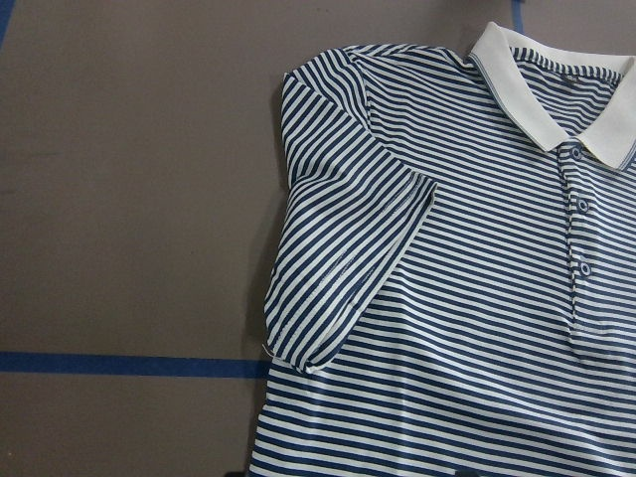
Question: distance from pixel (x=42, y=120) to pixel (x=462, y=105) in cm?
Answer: About 29.7 cm.

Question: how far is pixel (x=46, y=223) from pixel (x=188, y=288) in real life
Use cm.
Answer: About 8.7 cm.

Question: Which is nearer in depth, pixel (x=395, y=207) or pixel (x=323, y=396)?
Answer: Pixel (x=323, y=396).

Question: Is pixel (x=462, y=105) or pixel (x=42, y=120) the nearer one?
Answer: Pixel (x=42, y=120).

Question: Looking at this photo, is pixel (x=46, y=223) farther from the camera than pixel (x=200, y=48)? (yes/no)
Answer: No.

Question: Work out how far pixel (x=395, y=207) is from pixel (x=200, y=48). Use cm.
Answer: About 17.6 cm.

